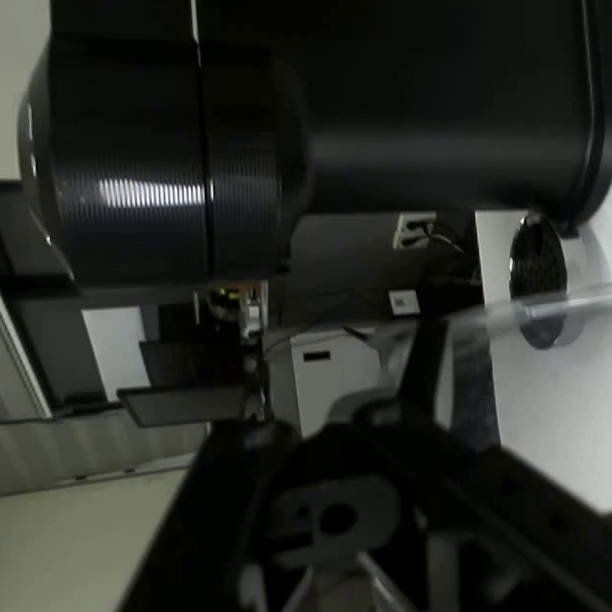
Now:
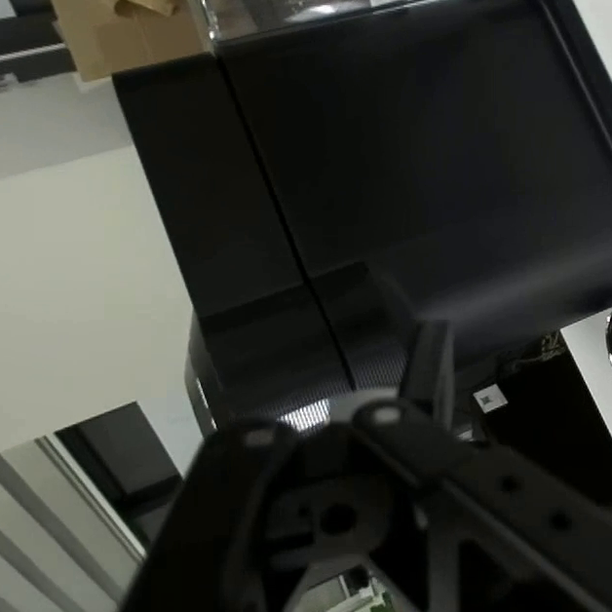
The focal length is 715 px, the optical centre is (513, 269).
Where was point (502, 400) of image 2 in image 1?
[415, 306]
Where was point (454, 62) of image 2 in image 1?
out of view
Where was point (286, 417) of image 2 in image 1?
[119, 182]
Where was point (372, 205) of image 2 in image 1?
out of view
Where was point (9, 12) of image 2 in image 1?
out of view
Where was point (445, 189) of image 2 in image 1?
[390, 12]
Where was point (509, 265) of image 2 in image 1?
[430, 119]
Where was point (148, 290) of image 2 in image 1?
hidden
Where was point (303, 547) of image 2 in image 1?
on the gripper
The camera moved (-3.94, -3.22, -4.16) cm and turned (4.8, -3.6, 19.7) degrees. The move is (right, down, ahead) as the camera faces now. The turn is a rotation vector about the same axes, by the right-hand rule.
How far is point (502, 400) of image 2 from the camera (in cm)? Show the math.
Same point in image 1: (415, 306)
Lens distortion: small
Without the rotation = (415, 306) rotated by (-4.8, 3.6, -19.7) degrees = (487, 388)
Parallax in x = 487 - 502 = -15 px
Pixels from centre = 487 - 513 = -26 px
Depth = (focal length · move right - pixels from centre · move ahead) / parallax = (715 · (-3.94) - (-26) · (-4.16)) / (-15) = (-2817.1 - 108.16) / (-15) = -2925.26 / (-15) = 195.0 cm
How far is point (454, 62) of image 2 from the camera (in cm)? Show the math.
Same point in image 1: out of view, so can't triangulate
Estimated depth ≈ 49.4 cm
